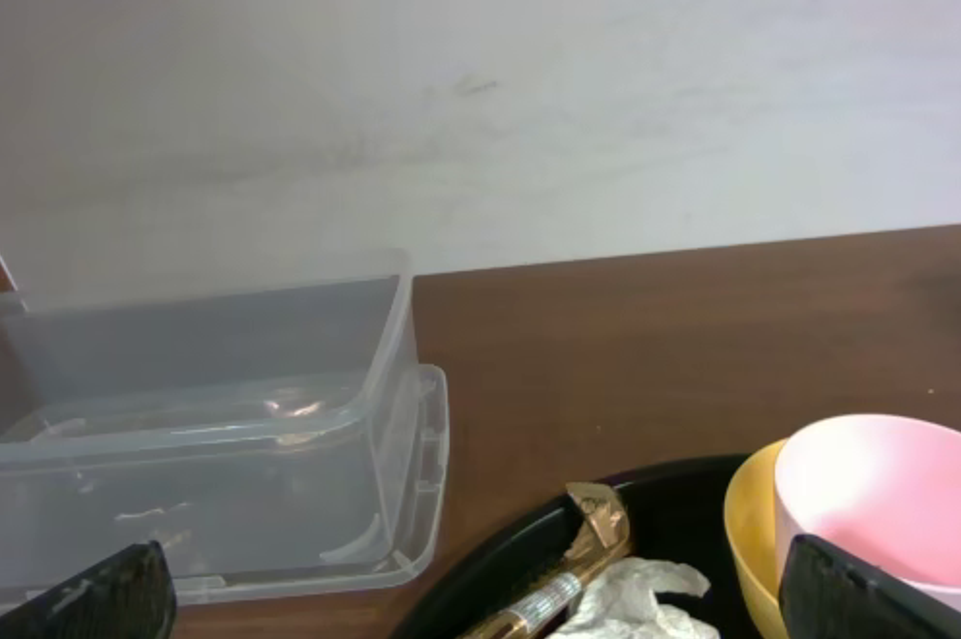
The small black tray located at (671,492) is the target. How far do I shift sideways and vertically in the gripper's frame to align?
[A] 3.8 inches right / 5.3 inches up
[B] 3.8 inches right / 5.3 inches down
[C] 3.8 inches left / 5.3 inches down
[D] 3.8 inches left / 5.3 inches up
B
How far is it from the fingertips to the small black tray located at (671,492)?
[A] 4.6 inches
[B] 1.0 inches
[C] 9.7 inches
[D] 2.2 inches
C
